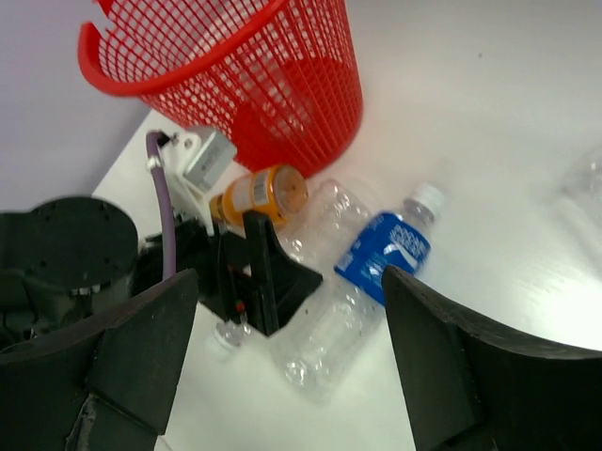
Question: I'd like the distance from the camera to the spot at pixel 35,175. No need to be exact.
Answer: about 0.57 m

Question: Any idea how far the spot at pixel 79,257 is from the spot at pixel 60,104? No need to be exact.
Answer: about 0.50 m

Question: The spot at pixel 126,28 is how far from the camera? No need to be exact.
Answer: about 0.38 m

Question: distance from camera to the spot at pixel 262,47? No need to be exact.
Answer: about 0.26 m

Question: Give me the depth of the spot at pixel 329,273. No need to be exact.
Answer: about 0.39 m

Question: Between the spot at pixel 79,257 and the spot at pixel 60,104, which is further from where the shot was taken?
Answer: the spot at pixel 60,104

Question: From where this photo was taken, how far away is the spot at pixel 39,415? No need to be exact.
Answer: about 0.06 m

